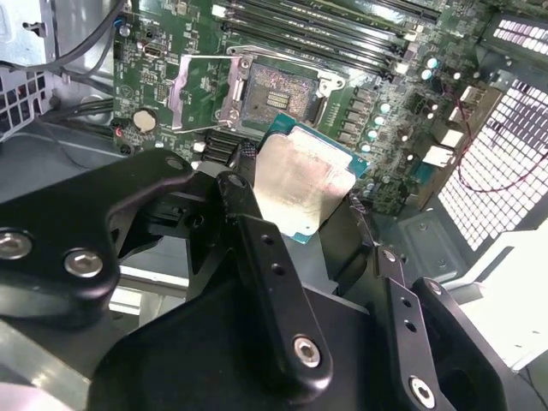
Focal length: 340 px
Of the spot at pixel <26, 83> and the spot at pixel <400, 163>, the one sitting further away is the spot at pixel <400, 163>.
As far as I can tell, the spot at pixel <12, 281> is 0.052m from the camera.
distance from the spot at pixel <508, 128> to the spot at pixel <58, 22> is roughly 0.366m
Measured from the camera, the spot at pixel <476, 120> is 0.279m away.
In this image, the depth of the spot at pixel <462, 208> is roughly 0.277m.
The spot at pixel <400, 163> and the spot at pixel <462, 208> are 0.079m apart.
The z-distance from the camera to the spot at pixel <508, 128> is 0.247m.
The Euclidean distance from the spot at pixel <476, 120> to the spot at pixel <26, 83> measures 0.374m.
